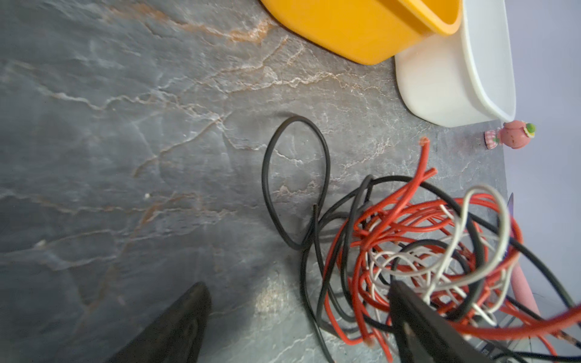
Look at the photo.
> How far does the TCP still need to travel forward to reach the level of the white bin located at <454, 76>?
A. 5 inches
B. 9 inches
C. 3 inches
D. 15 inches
A
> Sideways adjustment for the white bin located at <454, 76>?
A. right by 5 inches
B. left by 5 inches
A
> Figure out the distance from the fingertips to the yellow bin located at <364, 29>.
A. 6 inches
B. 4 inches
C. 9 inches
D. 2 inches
A
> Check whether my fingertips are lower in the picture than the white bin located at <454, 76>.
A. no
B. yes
B
